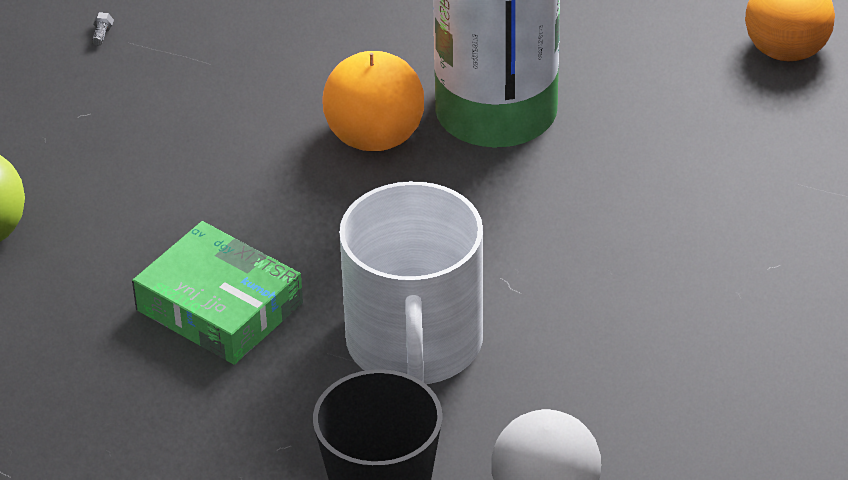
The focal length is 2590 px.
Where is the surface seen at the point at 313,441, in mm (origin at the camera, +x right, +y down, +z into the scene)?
(-70, 127, 1629)

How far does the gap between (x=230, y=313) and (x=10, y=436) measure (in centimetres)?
16.1

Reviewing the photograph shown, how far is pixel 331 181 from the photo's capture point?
180.5 cm

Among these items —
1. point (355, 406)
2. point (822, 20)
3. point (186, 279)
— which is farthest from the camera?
point (822, 20)

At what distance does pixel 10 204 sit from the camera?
173.2cm

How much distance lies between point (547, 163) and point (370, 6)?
220 mm

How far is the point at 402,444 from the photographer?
62.33 inches

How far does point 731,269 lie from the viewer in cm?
173.3

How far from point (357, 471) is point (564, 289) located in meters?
0.27

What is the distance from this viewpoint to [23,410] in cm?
165.3

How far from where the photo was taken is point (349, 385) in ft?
5.10

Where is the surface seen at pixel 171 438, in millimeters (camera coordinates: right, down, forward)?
(-159, 125, 1633)

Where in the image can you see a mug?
[415,308]

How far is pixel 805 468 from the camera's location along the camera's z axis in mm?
1605

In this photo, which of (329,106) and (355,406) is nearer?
(355,406)

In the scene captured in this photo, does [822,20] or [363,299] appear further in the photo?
[822,20]

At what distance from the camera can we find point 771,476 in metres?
1.60

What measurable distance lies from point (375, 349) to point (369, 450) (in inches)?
3.34
